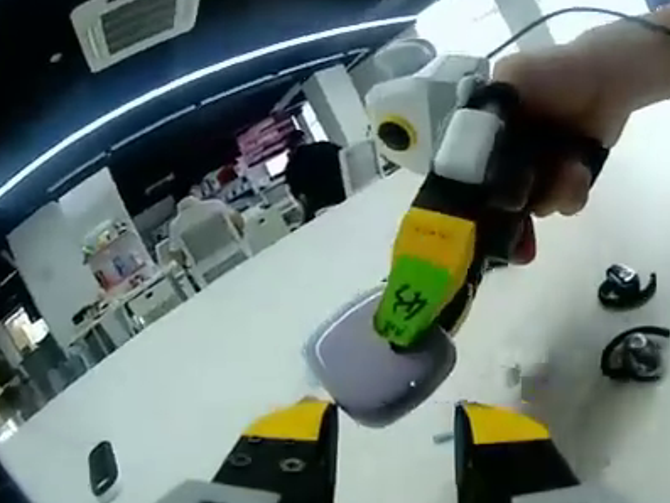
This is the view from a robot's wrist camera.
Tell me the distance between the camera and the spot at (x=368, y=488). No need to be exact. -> 7 in
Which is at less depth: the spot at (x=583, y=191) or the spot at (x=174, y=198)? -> the spot at (x=583, y=191)
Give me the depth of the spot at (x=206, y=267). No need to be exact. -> 98 in
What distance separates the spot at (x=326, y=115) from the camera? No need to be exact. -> 223 in
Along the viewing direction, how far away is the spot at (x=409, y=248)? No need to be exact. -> 5 in
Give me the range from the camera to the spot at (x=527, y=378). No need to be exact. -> 7 in
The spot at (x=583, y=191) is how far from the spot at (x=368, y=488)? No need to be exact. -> 8 in
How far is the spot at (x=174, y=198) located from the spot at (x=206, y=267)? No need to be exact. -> 134 in
